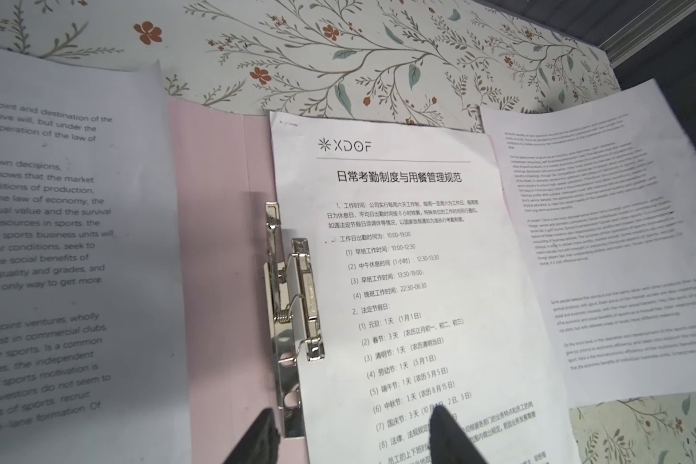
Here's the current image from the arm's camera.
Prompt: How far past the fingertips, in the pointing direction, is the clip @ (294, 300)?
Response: 0.095 m

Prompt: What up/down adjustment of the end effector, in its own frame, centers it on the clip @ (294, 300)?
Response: 0.021 m down

